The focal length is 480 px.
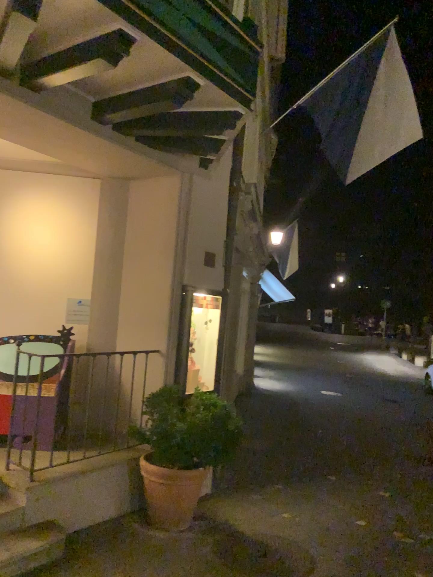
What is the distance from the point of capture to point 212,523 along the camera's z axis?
12.5 ft

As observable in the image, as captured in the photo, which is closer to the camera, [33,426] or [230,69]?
[230,69]

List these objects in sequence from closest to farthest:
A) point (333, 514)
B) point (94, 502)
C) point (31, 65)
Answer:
point (31, 65) < point (94, 502) < point (333, 514)

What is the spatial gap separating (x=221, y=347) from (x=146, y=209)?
4.98 ft

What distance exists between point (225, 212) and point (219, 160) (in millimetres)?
504

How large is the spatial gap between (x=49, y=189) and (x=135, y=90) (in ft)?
6.89

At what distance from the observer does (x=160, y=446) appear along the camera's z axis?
3525 mm

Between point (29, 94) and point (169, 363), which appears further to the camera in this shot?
point (169, 363)

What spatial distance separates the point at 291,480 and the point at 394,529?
1196 mm

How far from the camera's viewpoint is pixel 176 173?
4.36 metres

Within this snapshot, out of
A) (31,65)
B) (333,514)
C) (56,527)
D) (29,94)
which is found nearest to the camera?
(31,65)

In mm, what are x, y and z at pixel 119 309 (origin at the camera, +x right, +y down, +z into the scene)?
(-931, 258, 4652)

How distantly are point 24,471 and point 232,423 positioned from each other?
1532 mm

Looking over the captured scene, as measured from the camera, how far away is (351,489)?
16.0 feet

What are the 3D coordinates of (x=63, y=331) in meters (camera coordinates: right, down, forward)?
(-1.46, 0.47, 4.59)

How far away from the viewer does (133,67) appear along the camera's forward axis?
2.79 m

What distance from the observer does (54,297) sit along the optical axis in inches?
188

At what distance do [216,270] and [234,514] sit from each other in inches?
84.8

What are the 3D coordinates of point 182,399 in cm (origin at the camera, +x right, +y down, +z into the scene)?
(-27, 96, 393)

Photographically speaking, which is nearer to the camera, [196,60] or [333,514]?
[196,60]

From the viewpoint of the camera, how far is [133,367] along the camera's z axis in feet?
14.2

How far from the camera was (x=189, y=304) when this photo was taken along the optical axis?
4363mm

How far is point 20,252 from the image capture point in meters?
4.76
